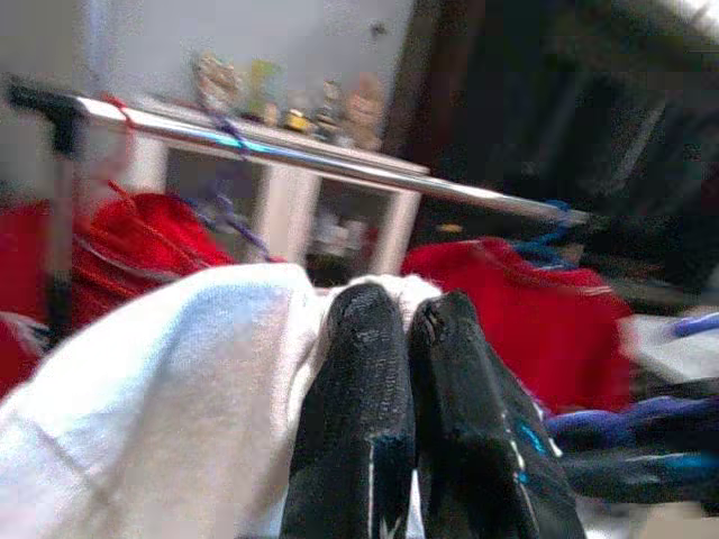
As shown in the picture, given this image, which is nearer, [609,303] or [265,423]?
[265,423]

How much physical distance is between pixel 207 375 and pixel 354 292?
3.9cm

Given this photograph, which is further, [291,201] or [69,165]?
[291,201]

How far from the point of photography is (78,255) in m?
0.46

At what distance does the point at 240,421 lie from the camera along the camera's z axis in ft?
0.32

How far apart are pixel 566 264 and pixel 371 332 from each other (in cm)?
74.4

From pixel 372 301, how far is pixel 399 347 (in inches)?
0.53

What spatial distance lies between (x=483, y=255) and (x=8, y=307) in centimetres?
65.0

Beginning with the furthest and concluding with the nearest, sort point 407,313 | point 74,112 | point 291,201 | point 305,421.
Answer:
point 291,201
point 74,112
point 407,313
point 305,421

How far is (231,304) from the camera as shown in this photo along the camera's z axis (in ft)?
0.32

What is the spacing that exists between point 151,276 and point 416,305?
1.375 feet

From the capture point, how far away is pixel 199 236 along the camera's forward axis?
53.4 centimetres

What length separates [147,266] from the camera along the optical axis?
18.05 inches

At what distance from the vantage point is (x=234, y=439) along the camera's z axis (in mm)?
97

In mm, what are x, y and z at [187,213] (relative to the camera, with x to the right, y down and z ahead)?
(-206, -66, 529)

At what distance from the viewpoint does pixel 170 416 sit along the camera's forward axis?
0.10m

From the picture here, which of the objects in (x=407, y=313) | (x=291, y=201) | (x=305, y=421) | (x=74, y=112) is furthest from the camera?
(x=291, y=201)

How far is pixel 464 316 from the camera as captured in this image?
0.08m

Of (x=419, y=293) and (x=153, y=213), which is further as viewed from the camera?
(x=153, y=213)

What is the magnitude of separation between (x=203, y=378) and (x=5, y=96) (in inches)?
16.68

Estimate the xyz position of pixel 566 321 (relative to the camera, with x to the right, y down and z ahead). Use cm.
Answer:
(33.6, 8.5, 74.8)

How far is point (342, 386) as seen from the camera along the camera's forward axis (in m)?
0.06

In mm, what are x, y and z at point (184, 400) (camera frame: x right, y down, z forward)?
(-40, 29, 100)
